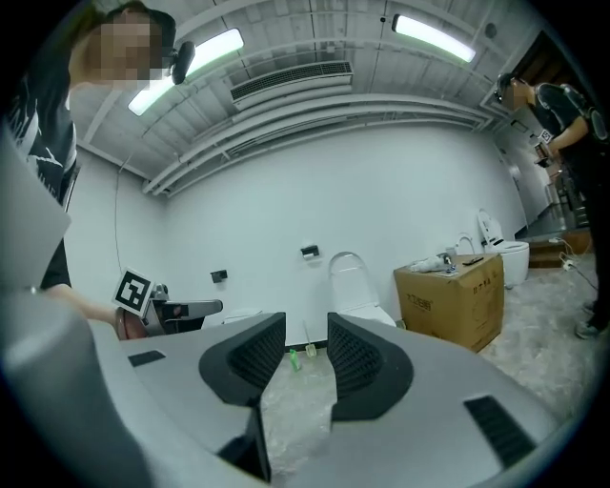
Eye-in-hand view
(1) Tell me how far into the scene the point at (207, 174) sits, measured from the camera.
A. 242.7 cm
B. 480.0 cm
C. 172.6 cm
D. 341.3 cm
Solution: C
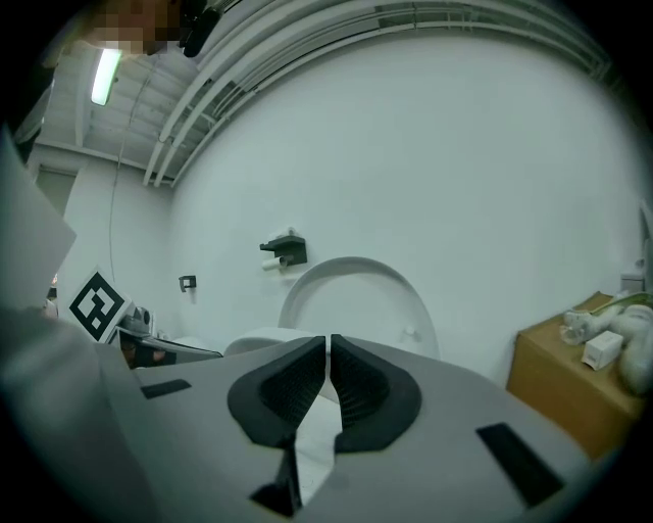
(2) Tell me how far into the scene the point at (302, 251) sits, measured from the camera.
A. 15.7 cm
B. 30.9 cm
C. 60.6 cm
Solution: C
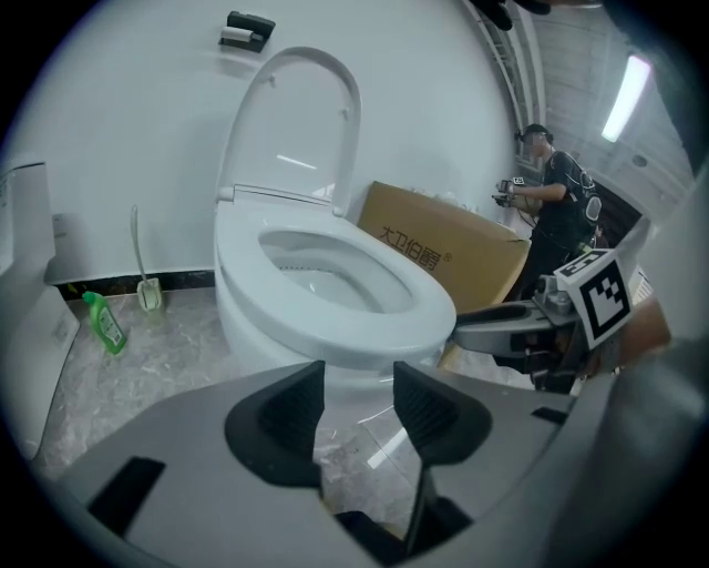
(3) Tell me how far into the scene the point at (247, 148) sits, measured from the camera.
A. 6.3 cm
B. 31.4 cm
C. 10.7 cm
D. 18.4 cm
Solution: B
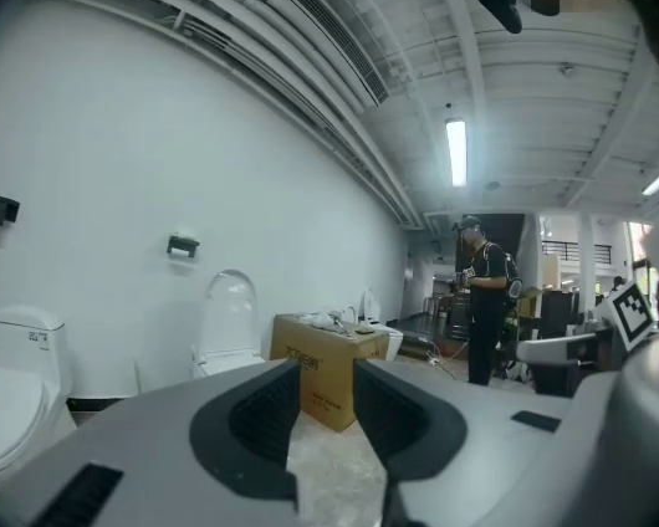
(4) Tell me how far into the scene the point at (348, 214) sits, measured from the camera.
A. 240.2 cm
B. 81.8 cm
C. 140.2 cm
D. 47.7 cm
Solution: A
